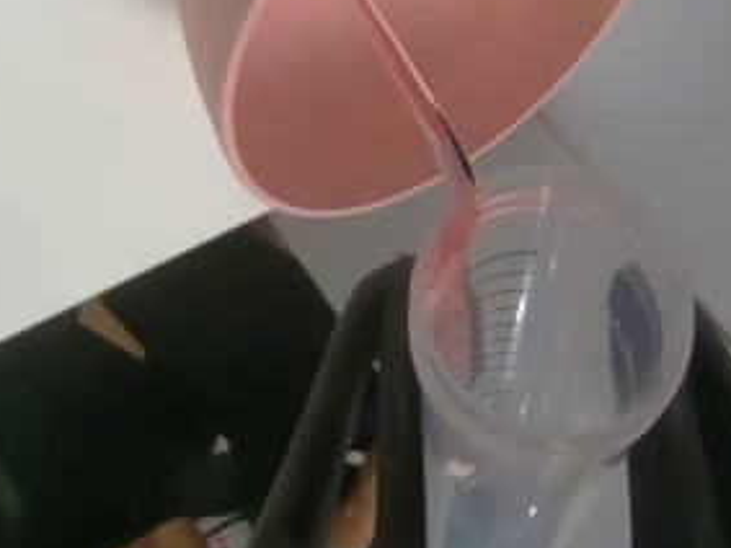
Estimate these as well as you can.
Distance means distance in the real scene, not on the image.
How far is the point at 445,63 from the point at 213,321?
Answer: 71.3 cm
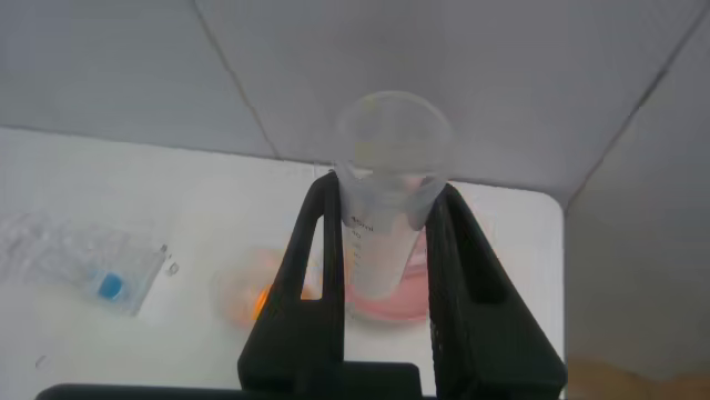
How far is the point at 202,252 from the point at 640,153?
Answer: 51.5 cm
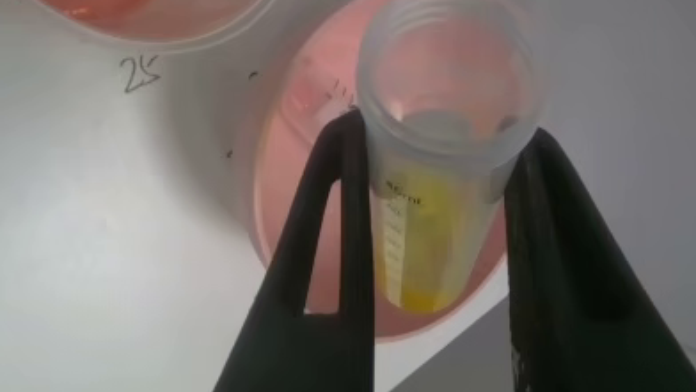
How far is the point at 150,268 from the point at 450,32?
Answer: 19.2 cm
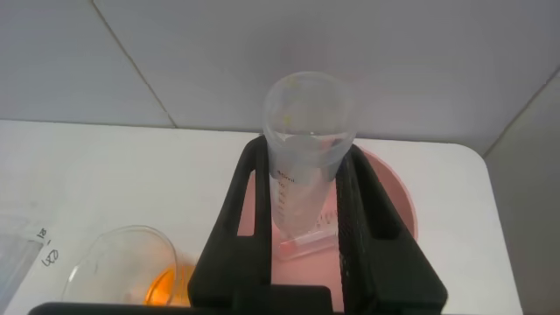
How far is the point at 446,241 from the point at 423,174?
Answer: 7.5 cm
